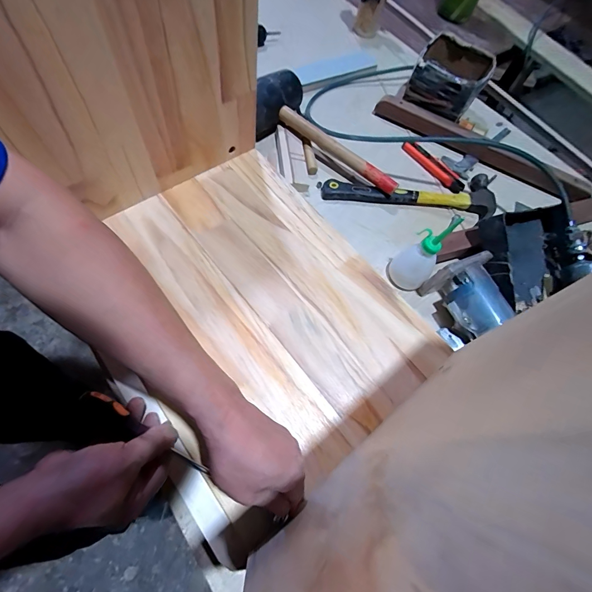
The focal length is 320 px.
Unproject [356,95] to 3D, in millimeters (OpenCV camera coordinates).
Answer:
(140, -467, 755)

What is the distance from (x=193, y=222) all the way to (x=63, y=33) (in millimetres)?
244

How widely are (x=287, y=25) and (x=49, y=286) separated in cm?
108.3

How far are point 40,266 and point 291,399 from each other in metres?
0.285

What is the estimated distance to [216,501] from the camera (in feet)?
1.159

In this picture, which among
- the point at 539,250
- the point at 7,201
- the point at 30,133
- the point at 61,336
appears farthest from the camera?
the point at 61,336

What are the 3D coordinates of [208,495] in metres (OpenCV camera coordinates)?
(-0.097, 0.219, 0.355)

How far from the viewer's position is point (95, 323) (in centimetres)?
25.5

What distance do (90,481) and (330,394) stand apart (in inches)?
10.12

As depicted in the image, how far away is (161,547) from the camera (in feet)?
3.200

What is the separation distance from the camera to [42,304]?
0.259 metres

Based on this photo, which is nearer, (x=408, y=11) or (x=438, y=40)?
(x=438, y=40)

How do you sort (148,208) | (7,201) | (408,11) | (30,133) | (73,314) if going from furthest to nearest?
1. (408,11)
2. (148,208)
3. (30,133)
4. (73,314)
5. (7,201)

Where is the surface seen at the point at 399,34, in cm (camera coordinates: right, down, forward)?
(28.1, -71.2, 88.7)

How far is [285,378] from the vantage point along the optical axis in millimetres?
407

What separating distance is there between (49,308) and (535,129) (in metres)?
0.996

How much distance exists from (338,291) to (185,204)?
270 millimetres

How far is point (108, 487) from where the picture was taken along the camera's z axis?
0.265 meters

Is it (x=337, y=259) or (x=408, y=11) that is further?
(x=408, y=11)

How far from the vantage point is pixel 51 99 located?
0.317 metres

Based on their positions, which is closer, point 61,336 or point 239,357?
point 239,357

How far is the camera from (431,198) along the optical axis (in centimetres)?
61.9

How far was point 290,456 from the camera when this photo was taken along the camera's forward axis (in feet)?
0.984
